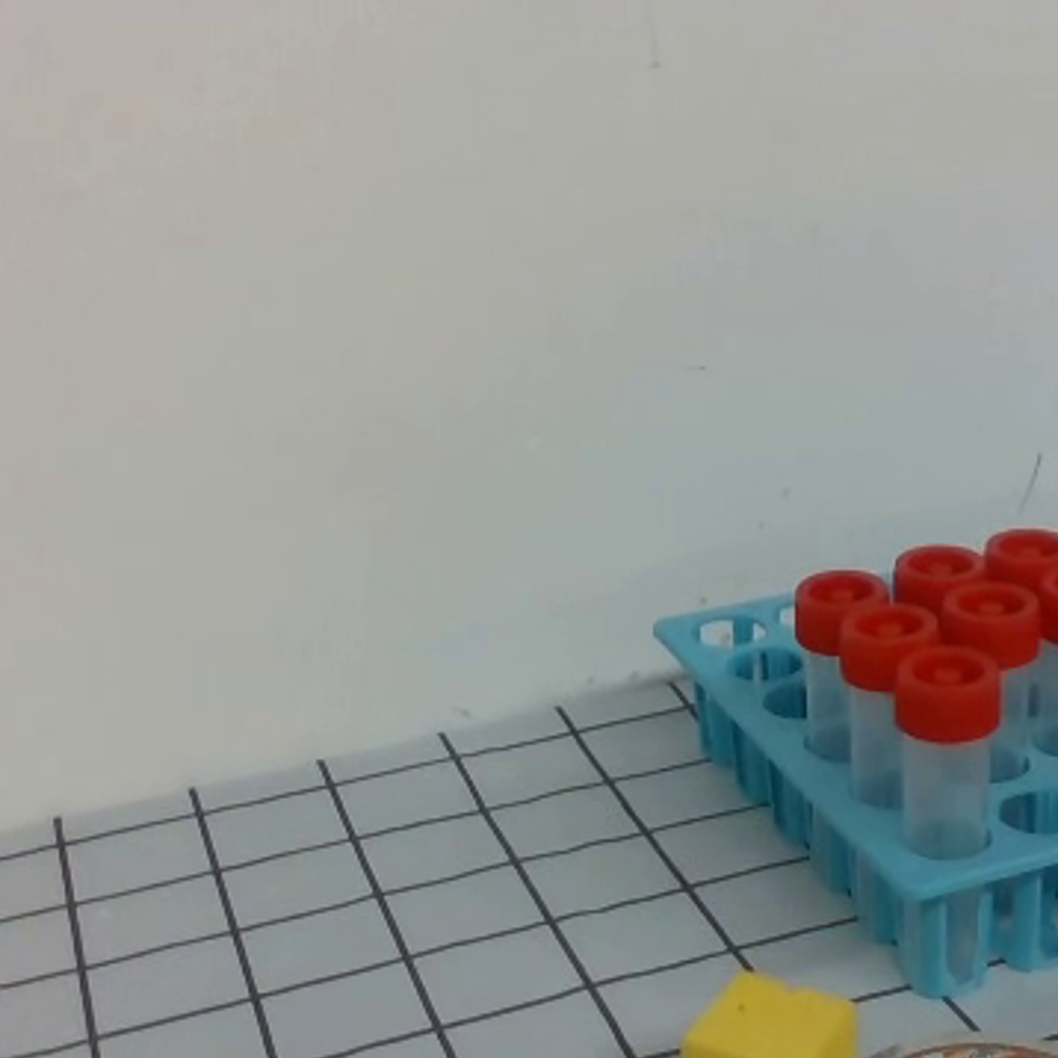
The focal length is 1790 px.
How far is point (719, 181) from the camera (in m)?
0.656
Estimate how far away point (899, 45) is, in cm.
66.2
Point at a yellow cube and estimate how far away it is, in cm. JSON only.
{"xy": [772, 1047], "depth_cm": 46.5}
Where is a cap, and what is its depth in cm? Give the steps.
Location: (950, 681)
Opposite edges: (896, 695), (1000, 695)
Span in pixels = 1000 - 896 = 104 px
True span ≈ 2.8 cm
Depth = focal length * true span / span in pixels = 1790 * 2.8 / 104 = 48.2 cm
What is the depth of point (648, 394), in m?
0.681
